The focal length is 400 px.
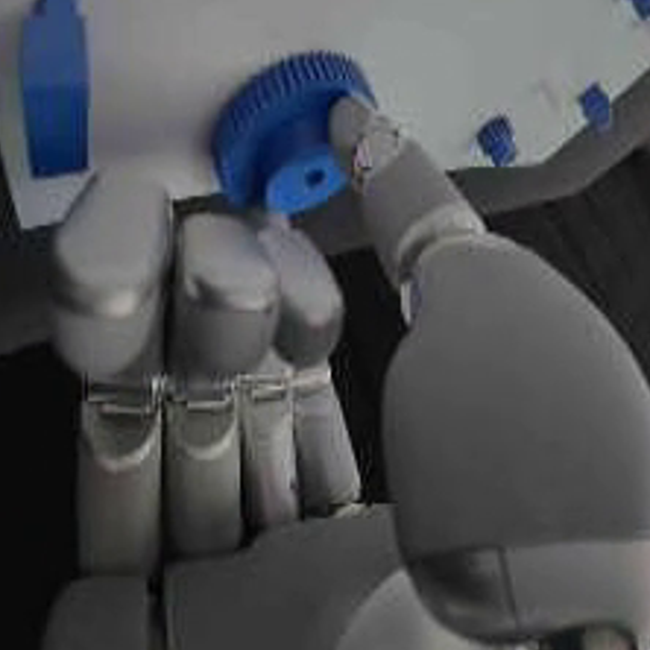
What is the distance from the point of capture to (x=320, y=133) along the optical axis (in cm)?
11.5

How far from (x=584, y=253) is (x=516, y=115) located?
54.69 inches

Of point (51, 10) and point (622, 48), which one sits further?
point (622, 48)

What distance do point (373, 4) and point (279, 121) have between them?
0.040 m

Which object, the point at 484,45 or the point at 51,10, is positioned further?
the point at 484,45

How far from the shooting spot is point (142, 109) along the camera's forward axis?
0.099 m

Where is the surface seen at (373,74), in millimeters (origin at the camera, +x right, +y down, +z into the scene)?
(16, -72, 129)

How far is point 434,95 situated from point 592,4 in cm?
8.7

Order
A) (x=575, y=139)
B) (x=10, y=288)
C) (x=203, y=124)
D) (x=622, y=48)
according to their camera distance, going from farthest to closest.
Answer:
(x=575, y=139) > (x=622, y=48) > (x=10, y=288) > (x=203, y=124)

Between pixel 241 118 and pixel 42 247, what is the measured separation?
0.099 m

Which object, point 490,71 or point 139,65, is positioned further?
point 490,71

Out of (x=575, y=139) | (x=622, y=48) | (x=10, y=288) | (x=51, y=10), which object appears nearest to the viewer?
(x=51, y=10)

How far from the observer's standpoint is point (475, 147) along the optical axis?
22.7cm

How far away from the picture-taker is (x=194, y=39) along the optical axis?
0.287 feet

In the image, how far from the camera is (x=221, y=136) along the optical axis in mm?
117

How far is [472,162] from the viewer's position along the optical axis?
0.244 metres

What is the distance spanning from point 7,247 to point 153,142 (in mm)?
74

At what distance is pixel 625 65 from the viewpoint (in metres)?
0.201

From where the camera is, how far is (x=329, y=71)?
0.109 meters

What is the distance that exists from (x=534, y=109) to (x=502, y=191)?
16.9 centimetres

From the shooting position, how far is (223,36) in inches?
3.57

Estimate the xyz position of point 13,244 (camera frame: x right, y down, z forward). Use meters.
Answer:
(-0.121, -0.022, 0.126)

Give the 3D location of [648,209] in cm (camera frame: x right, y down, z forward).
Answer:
(234.8, -63.9, 221.8)
